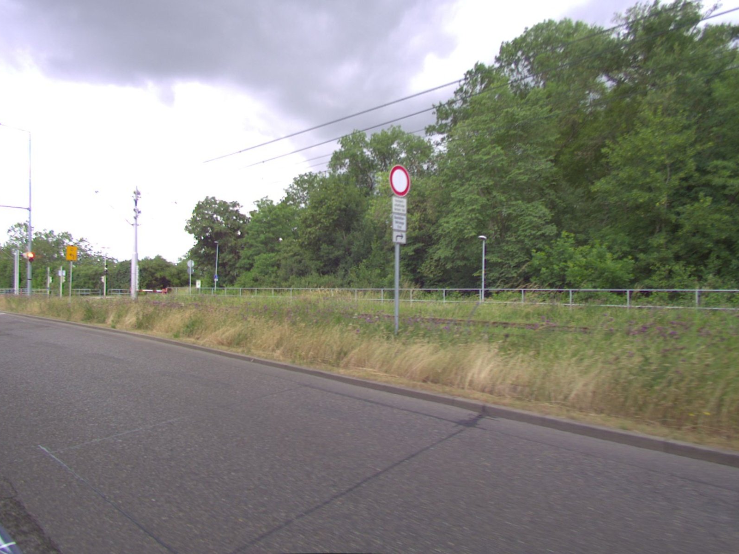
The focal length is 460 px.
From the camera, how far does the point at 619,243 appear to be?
23747 mm

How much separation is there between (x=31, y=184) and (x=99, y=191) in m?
3.70

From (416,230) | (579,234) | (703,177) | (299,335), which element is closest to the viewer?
(299,335)

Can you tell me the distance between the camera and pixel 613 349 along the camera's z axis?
664 centimetres

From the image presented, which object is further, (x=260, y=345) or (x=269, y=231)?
(x=269, y=231)

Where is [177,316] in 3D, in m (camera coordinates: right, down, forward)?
(-5.27, 1.05, 12.29)

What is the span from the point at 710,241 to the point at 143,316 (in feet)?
72.2

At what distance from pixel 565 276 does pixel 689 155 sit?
861cm

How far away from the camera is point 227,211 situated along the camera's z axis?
160 feet

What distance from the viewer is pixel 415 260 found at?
32533 millimetres

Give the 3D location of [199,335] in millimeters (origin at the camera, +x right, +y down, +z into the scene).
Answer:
(-4067, 1367, 10733)

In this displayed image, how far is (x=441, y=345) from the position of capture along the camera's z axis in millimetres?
8199

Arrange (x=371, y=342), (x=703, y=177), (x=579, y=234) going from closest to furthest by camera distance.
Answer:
(x=371, y=342), (x=703, y=177), (x=579, y=234)

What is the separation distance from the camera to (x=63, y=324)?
1554 centimetres

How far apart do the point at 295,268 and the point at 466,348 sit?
115ft

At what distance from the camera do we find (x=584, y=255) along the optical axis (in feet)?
79.4

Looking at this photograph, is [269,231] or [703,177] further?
[269,231]

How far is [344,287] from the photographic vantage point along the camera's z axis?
3513 centimetres

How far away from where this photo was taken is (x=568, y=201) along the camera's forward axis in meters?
28.4

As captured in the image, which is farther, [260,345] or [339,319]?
[339,319]

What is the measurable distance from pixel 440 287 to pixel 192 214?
32361mm

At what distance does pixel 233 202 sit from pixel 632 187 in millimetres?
37903

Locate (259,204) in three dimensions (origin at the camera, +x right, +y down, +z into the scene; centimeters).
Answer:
(-1300, -827, 5350)
